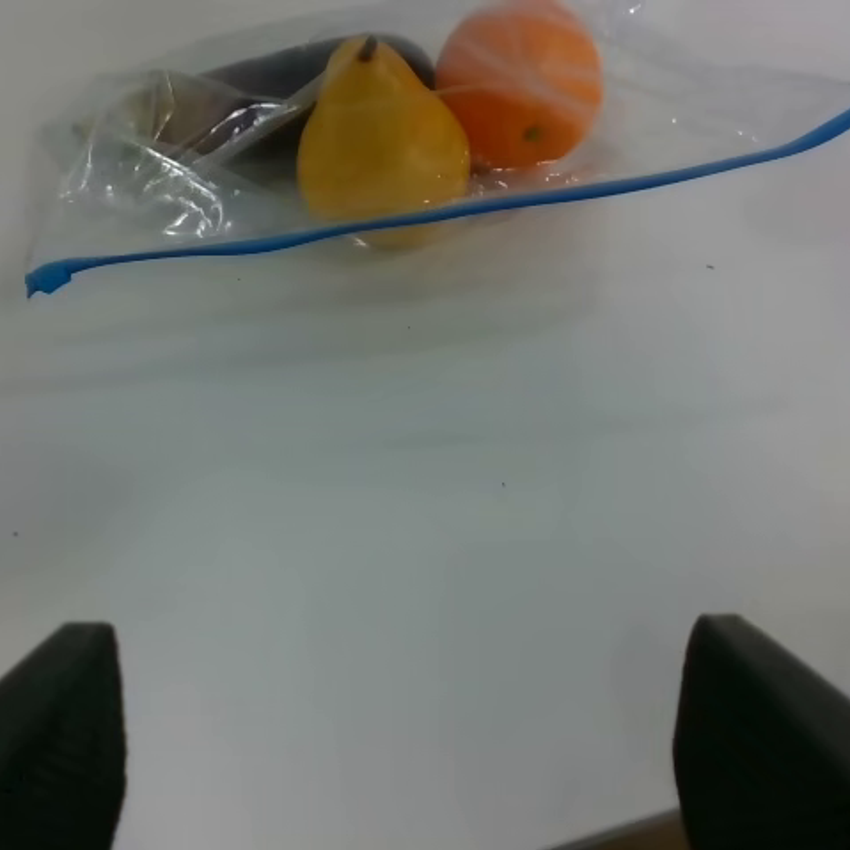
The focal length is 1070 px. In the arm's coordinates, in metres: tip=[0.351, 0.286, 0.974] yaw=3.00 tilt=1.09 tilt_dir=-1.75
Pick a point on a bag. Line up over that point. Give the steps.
Bag: pixel (144, 167)
Spot straight below the gripper: below the image
Offset right in the image ≈ -0.093 m
Offset up in the image ≈ 0.355 m
Image right, in the arm's axes = (cos(yaw), sin(yaw)) = (cos(3.00), sin(3.00)) = (-0.990, 0.141)
Image up, in the arm's axes = (-sin(yaw), cos(yaw)) = (-0.141, -0.990)
Move = offset right × image right + offset up × image up = -0.093 × (-0.990, 0.141) + 0.355 × (-0.141, -0.990) = (0.042, -0.365) m
New position = tip + move = (0.351, 0.286) + (0.042, -0.365) = (0.393, -0.079) m
Length of the move = √(0.042² + (-0.365)²) = 0.367 m
Already lined up (within 0.02 m)? 0.367 ≥ 0.02, so no
